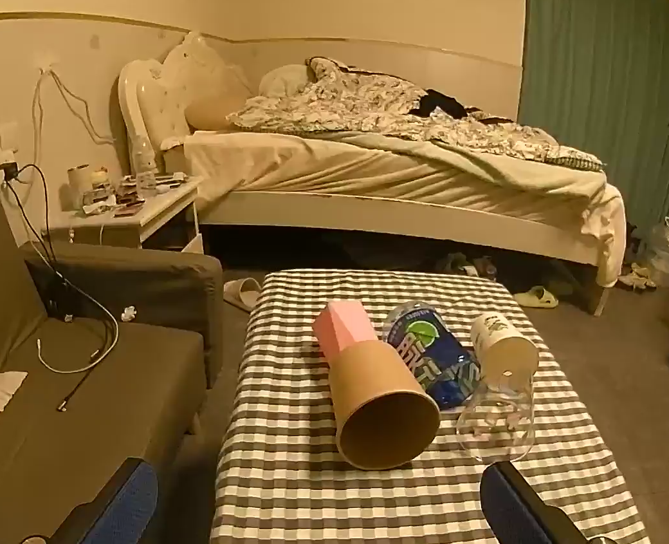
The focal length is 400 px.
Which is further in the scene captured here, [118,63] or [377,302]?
[118,63]

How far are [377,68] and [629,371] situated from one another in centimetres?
243.8

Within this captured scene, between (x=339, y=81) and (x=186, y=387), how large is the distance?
5.542ft

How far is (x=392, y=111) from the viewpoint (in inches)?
68.39

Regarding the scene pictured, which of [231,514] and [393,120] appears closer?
[231,514]

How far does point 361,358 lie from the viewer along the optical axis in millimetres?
334

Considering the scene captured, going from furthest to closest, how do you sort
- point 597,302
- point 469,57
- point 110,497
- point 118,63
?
1. point 469,57
2. point 597,302
3. point 118,63
4. point 110,497

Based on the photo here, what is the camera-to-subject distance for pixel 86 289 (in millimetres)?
825

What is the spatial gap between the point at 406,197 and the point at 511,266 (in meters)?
0.700

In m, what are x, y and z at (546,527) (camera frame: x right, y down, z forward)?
(0.047, 0.052, 0.063)

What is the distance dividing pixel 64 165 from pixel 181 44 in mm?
1050

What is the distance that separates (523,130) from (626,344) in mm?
1235

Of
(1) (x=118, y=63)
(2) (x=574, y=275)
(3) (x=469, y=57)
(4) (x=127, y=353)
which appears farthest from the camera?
(3) (x=469, y=57)

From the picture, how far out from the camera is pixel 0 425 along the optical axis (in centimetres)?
50.3

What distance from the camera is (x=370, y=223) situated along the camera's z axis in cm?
151.3

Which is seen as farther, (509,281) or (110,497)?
(509,281)

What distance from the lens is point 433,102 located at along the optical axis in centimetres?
188.5

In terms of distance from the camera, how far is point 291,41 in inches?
100.07

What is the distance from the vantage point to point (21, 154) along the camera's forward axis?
851mm

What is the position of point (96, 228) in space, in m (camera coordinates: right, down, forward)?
(-0.662, -0.153, 0.974)

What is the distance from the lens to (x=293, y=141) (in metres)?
1.464

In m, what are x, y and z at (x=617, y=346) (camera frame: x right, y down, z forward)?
(1.246, 0.256, 1.394)

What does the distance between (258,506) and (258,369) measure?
6.50 inches
